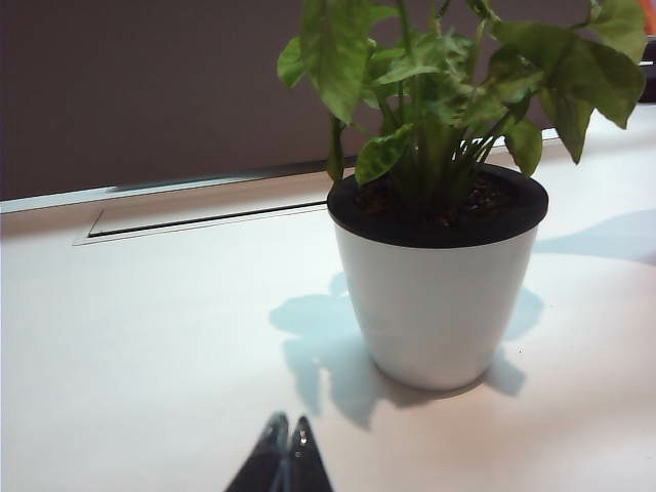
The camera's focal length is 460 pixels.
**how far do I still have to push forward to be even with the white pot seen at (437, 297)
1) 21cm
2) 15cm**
2)

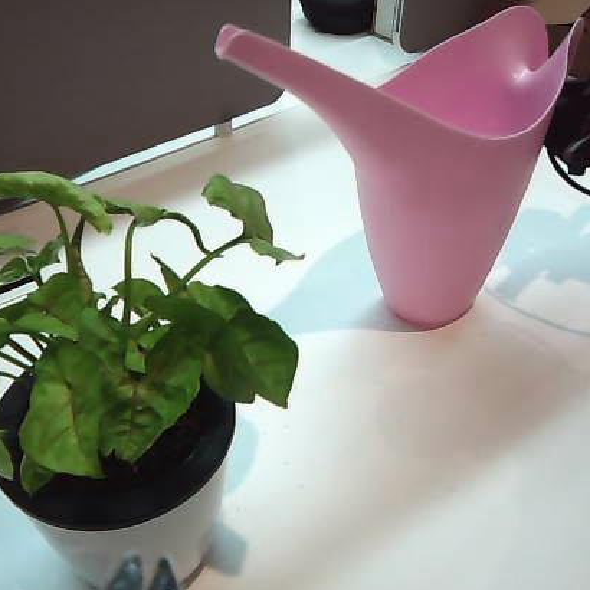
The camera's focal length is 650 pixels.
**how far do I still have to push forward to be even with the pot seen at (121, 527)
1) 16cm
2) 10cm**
1)

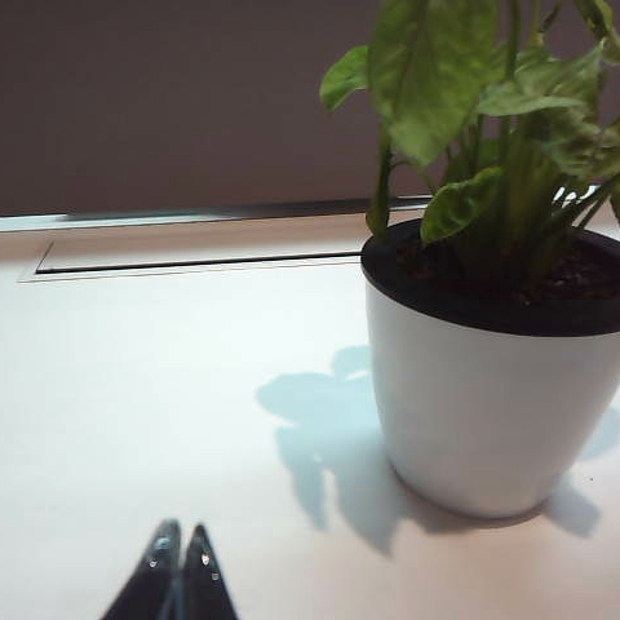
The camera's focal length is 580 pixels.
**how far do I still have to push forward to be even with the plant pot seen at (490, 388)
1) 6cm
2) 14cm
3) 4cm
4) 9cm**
2)

